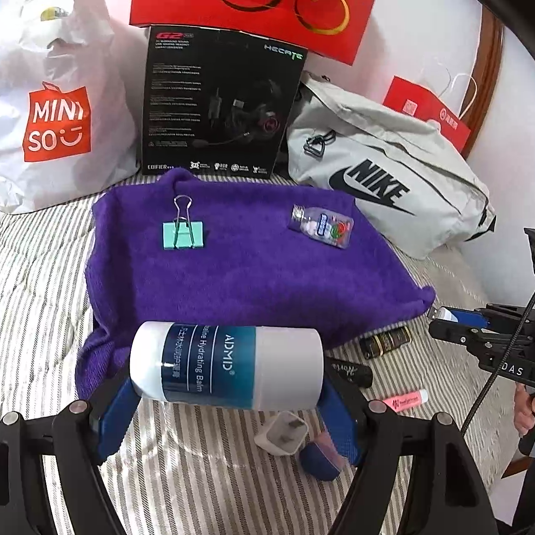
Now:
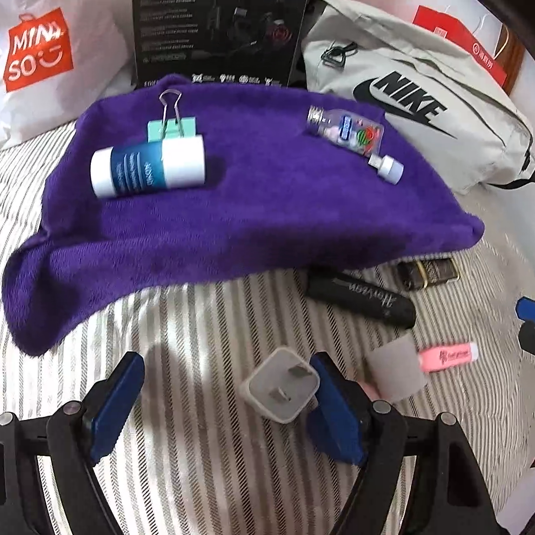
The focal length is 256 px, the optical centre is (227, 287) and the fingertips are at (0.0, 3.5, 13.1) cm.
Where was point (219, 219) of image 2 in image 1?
[227, 316]
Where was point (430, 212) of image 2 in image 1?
[390, 291]
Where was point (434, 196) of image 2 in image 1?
[393, 276]
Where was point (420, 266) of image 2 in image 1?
[377, 340]
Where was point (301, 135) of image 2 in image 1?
[285, 230]
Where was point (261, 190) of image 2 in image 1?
[256, 288]
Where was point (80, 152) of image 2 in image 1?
[109, 247]
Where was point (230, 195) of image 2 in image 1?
[233, 294]
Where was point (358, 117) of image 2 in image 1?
[333, 213]
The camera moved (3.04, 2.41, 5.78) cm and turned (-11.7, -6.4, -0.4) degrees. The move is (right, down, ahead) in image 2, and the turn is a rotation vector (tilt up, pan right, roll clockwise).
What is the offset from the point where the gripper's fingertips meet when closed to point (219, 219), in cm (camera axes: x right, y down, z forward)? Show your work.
Match in image 1: (227, 316)
Lens distortion: small
With the camera's turn undone = (227, 316) rotated by (11.7, 6.4, 0.4) degrees = (256, 264)
Parallax in y = 264 − 219 = 45 px
Pixels from centre = 264 − 287 = -23 px
Depth = (focal length × move down − pixels from centre × move ahead) / parallax = (256 × 2.41 − (-23) × 5.78) / 45 = (616.96 − (-132.94)) / 45 = 749.9 / 45 = 16.7 cm
Right of the camera = (x − centre x) × depth / focal length = (219 − 227) × 16.7 / 256 = -0.5 cm
Down from the camera = (y − centre y) × depth / focal length = (219 − 287) × 16.7 / 256 = -4.4 cm
Offset = (right, down, depth) − fingertips = (-0.5, -4.4, 16.7) − (0.0, 3.5, 13.1) = (-0.5, -7.9, 3.6) cm
Between the fingers? no
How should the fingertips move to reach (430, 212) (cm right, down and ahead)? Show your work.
Match in image 1: (390, 291)
Lens distortion: too large to triangulate
Estimated depth ≈ 18.2 cm
Right of the camera ≈ 19.6 cm
Down from the camera ≈ -7.3 cm
Offset = (right, down, depth) − fingertips = (19.6, -7.3, 18.2) − (0.0, 3.5, 13.1) = (19.6, -10.8, 5.1) cm
Between the fingers? no
